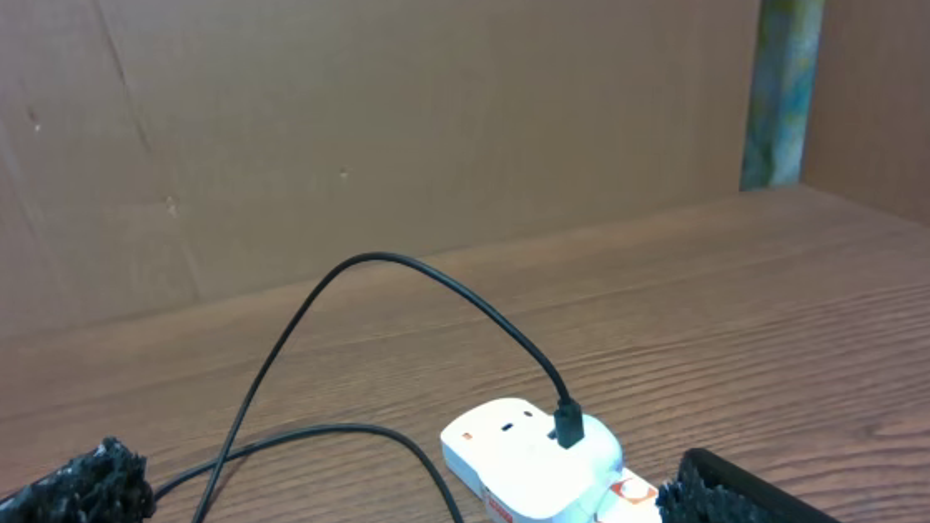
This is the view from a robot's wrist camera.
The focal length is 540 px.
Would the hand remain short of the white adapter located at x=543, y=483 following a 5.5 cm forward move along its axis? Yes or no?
Yes.

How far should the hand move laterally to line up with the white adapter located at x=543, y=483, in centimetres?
5.9 cm to the right.

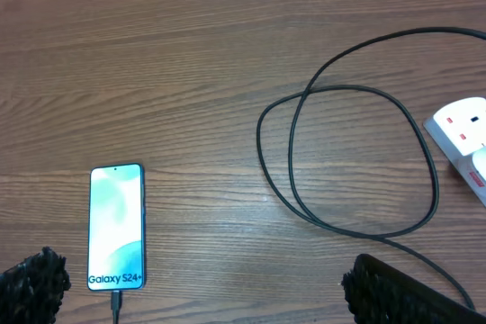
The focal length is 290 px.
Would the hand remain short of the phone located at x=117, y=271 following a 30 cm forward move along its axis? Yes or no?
No.

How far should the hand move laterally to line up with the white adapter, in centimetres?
28.0 cm to the right.

